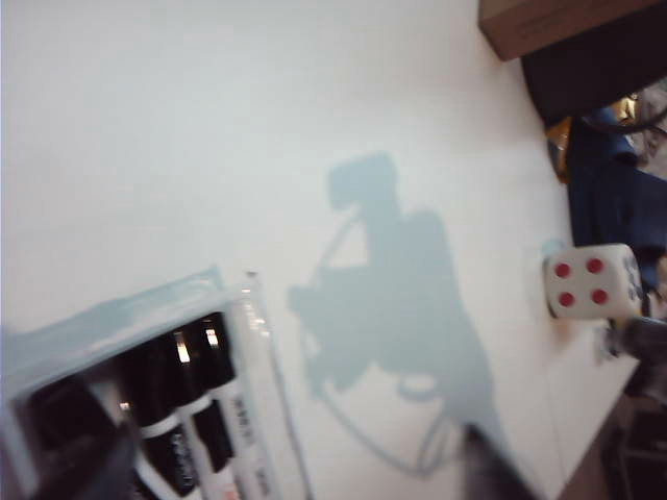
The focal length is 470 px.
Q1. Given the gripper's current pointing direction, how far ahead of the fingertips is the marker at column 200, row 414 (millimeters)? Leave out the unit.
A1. 74

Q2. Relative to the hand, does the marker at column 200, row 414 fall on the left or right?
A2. left

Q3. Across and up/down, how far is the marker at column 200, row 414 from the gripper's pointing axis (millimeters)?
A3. left: 50; down: 75

